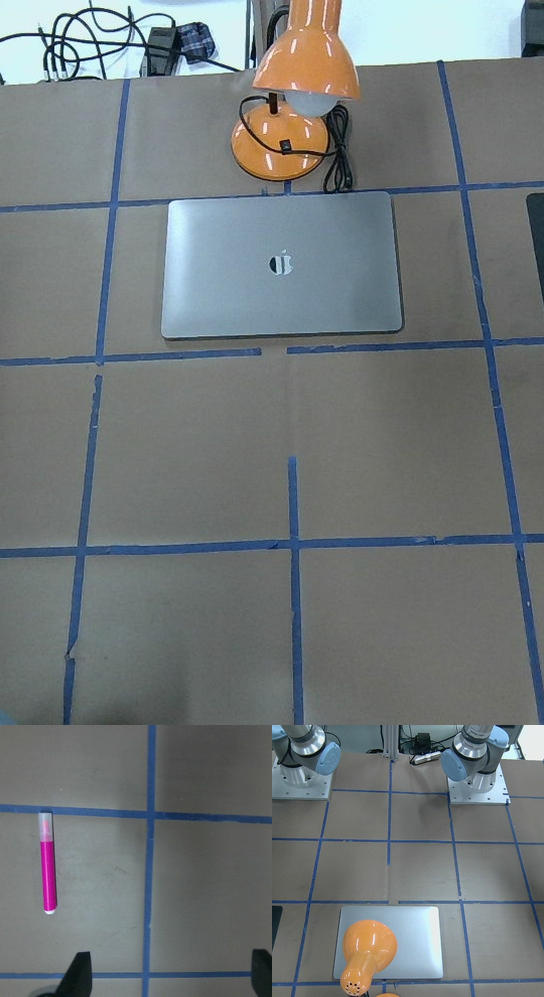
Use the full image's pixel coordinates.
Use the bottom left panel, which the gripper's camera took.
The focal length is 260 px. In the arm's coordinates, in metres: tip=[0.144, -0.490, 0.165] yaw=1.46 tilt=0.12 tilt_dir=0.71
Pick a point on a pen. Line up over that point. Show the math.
Pen: pixel (48, 864)
Where the gripper would land: (147, 878)
Offset right in the picture: about -0.125 m
Offset up in the picture: about 0.024 m
Picture right, in the arm's axes = (cos(yaw), sin(yaw)) = (cos(1.46), sin(1.46)) = (0.111, 0.994)
Picture up, in the arm's axes = (-sin(yaw), cos(yaw)) = (-0.994, 0.111)
Move = offset right * picture right + offset up * picture up = -0.125 * (0.111, 0.994) + 0.024 * (-0.994, 0.111) = (-0.038, -0.122) m
Target = tip + move = (0.144, -0.490) + (-0.038, -0.122) = (0.106, -0.612) m
Distance to move = sqrt((-0.038)^2 + (-0.122)^2) = 0.128 m
Lined up before the move (within 0.02 m)? 0.128 >= 0.02, so no
